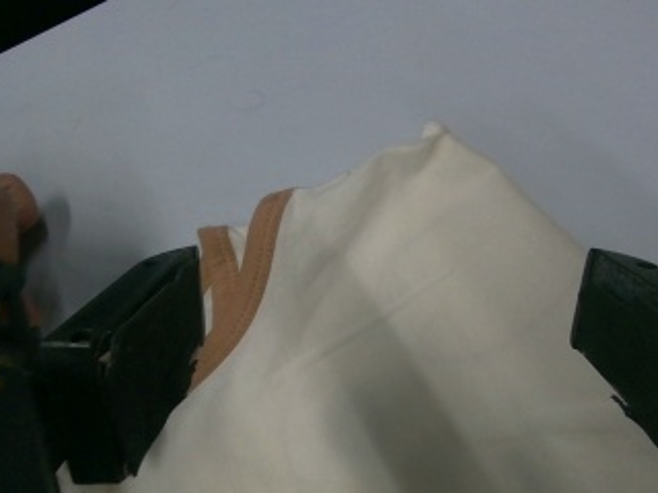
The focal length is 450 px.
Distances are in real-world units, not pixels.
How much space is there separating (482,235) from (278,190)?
8.8cm

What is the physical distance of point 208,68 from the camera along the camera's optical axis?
0.254 metres

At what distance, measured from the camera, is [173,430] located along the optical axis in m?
0.155

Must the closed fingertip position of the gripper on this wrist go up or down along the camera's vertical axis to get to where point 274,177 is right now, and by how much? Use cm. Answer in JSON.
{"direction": "up", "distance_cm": 3.7}

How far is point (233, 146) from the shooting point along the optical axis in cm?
21.8

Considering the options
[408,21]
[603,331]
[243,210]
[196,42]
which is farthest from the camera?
[196,42]

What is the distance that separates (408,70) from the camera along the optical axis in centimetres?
21.6

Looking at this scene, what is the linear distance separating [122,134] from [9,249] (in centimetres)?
8.3

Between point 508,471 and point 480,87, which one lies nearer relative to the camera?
point 508,471

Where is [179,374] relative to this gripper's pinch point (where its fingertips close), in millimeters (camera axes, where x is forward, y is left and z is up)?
(-29, 40, -17)

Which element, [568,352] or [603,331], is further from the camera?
[568,352]

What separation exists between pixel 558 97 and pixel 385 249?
0.334 ft

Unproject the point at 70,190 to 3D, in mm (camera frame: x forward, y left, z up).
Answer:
(231, 131, 29)

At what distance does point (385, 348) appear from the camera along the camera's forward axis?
0.151 meters

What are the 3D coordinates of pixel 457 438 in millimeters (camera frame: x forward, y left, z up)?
(132, -39, -58)

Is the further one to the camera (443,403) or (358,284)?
(358,284)

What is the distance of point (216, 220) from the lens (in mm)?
198

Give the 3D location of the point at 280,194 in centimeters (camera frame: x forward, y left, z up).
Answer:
(17.8, 1.9, 2.1)

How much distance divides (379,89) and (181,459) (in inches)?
6.94

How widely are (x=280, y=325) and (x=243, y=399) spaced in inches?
1.11

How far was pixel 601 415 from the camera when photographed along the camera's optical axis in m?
0.126

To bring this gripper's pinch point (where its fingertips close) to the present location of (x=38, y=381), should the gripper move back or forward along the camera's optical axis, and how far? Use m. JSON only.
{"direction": "back", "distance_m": 0.048}

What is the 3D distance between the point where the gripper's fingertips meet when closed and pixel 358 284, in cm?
5.4

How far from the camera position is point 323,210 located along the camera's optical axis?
18.6 cm

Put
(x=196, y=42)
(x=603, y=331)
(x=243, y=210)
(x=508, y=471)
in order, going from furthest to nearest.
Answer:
(x=196, y=42) → (x=243, y=210) → (x=508, y=471) → (x=603, y=331)

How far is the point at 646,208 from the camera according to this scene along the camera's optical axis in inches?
6.05
